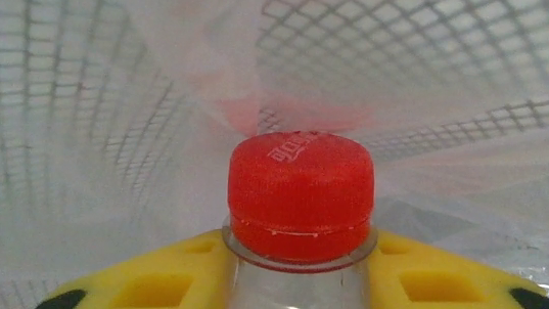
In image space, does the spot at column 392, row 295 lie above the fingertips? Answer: No.
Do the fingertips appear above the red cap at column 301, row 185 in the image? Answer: No.
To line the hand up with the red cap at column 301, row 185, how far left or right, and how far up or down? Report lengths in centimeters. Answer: It needs 0.1 cm right and 2.7 cm up.
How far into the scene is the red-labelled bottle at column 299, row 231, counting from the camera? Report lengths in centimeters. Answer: The red-labelled bottle at column 299, row 231 sits about 7.1 cm away.
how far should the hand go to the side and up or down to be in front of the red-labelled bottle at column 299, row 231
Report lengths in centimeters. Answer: Correction is 0.1 cm right and 2.0 cm up.
